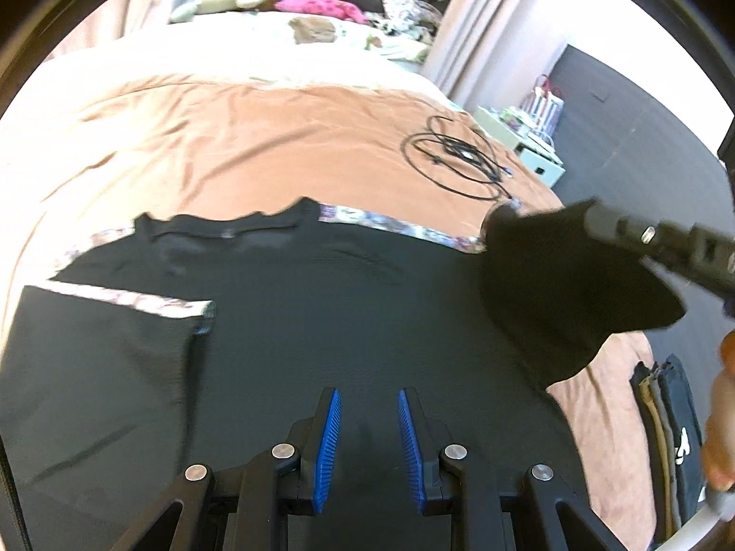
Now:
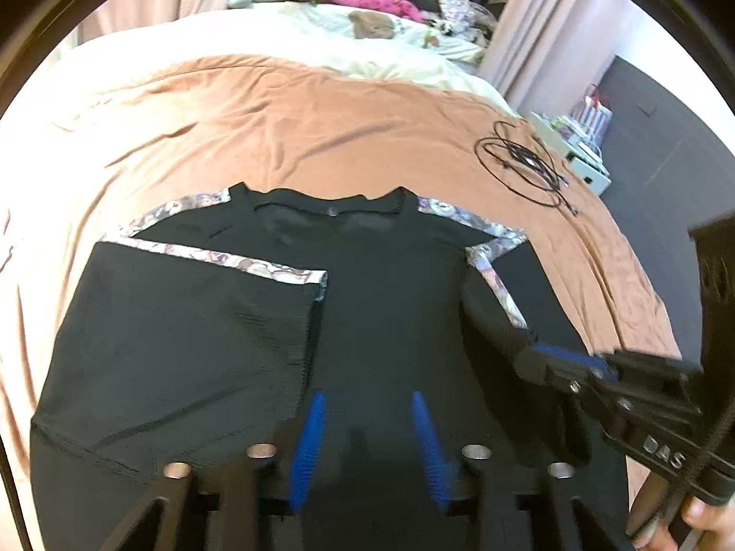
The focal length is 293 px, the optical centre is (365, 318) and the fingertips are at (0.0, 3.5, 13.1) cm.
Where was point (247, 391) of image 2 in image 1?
[139, 429]
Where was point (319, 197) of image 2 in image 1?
[217, 219]
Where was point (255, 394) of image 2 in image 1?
[146, 432]
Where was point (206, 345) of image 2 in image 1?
[105, 385]
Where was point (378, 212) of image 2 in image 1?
[276, 228]
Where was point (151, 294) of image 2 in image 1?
[63, 337]
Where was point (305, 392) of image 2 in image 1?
[189, 430]
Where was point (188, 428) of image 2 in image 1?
[97, 465]
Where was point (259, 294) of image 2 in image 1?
[147, 331]
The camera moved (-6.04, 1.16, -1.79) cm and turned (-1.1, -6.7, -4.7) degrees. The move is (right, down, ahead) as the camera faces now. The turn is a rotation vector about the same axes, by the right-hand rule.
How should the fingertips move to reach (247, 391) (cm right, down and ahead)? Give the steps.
Same point in image 1: (139, 429)
Lens distortion: too large to triangulate
Depth by eye ≈ 17.6 cm
Right of the camera ≈ -7.7 cm
Down from the camera ≈ 4.8 cm
Offset = (right, down, depth) - fingertips = (-7.7, 4.8, 17.6) - (0.0, 3.5, 13.1) = (-7.7, 1.3, 4.5) cm
If I closed now, would that point be between the fingertips? no
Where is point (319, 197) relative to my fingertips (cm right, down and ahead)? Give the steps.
Same point in image 1: (217, 219)
Lens distortion: too large to triangulate
Depth by eye ≈ 28.8 cm
Right of the camera ≈ -4.8 cm
Down from the camera ≈ -12.8 cm
Offset = (right, down, depth) - fingertips = (-4.8, -12.8, 28.8) - (0.0, 3.5, 13.1) = (-4.8, -16.3, 15.7) cm
If I closed now, would that point be between the fingertips? no
